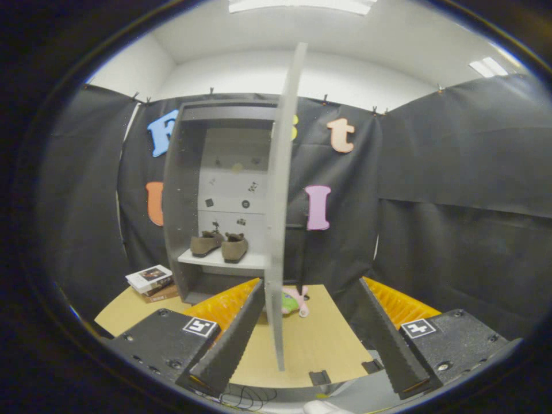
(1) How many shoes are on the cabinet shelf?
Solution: Two shoes.
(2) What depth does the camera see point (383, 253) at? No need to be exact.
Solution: Around 0.98 meters.
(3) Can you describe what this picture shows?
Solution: A wide-angle view past two gripper fingers shows a grey cabinet with its door open and brown footwear inside, standing at a light wooden table in front of black curtains with colourful letters.
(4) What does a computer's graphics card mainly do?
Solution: It processes and produces the images that are shown on the screen.
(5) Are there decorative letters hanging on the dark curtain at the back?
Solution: Yes, several colourful letters hang on the dark curtain.
